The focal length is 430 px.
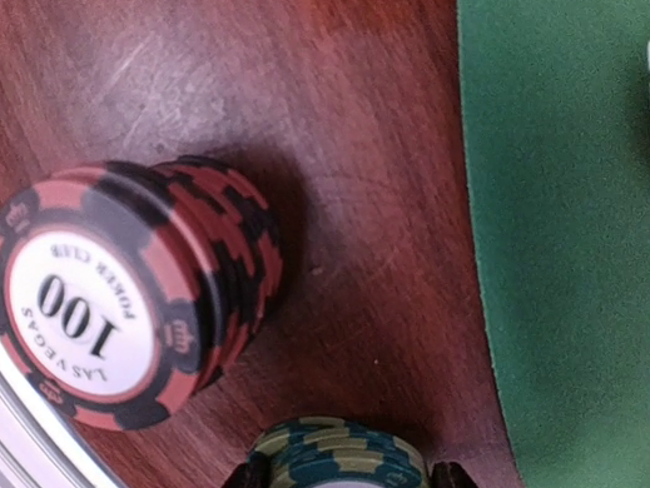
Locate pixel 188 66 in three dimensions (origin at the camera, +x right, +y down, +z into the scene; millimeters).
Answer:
(-26, -34, 74)

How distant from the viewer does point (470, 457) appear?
0.313ft

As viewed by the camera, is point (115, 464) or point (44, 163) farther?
point (115, 464)

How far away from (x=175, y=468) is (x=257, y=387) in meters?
0.042

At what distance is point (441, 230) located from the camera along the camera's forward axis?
0.080m

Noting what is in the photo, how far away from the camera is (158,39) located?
0.073m

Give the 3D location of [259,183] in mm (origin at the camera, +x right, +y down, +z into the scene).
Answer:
(-12, -12, 80)

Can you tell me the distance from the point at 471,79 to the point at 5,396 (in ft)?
0.498

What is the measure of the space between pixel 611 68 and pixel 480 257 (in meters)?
0.048

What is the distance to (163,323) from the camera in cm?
5.1

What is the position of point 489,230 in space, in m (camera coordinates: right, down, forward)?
(0.031, -0.003, 0.077)

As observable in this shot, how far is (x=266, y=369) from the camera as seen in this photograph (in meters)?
0.091

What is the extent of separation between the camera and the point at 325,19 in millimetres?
71

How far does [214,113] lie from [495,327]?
2.78 inches

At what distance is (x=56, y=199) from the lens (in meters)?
0.048

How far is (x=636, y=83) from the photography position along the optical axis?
2.60 inches

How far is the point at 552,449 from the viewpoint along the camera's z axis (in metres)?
0.091

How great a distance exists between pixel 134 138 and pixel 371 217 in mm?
50

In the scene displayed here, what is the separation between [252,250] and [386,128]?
3.3 cm

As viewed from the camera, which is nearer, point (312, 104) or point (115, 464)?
point (312, 104)
